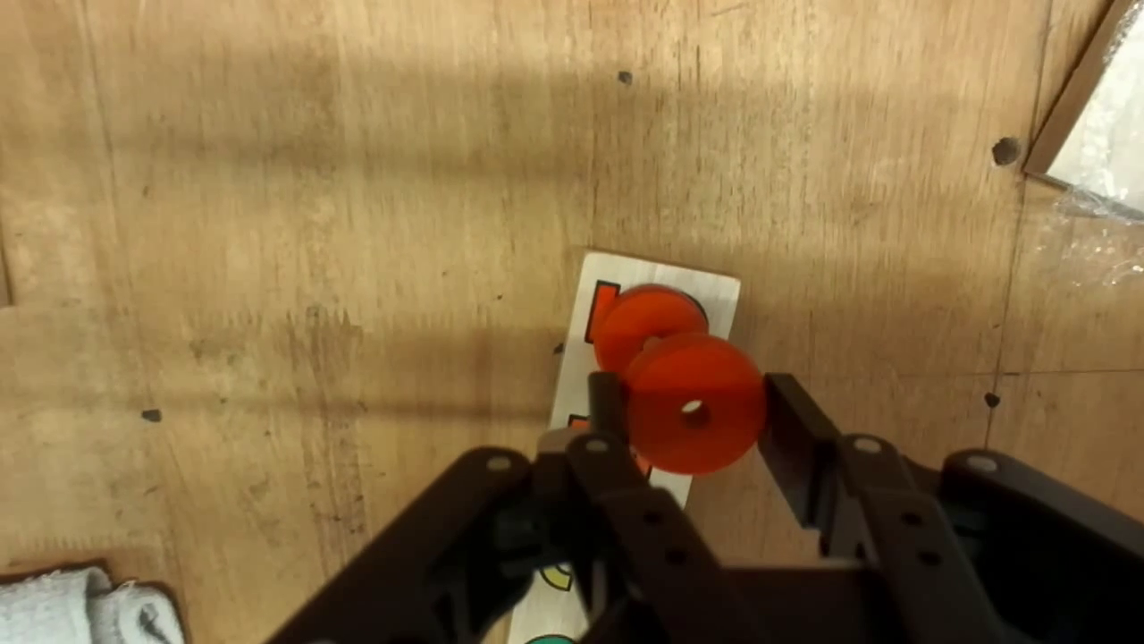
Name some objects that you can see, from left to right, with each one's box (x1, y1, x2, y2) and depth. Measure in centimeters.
1. brown-edged white board: [508, 252, 740, 644], 25.2 cm
2. brown-edged white board: [1025, 0, 1144, 217], 20.9 cm
3. clear plastic wrap: [1030, 0, 1144, 286], 23.2 cm

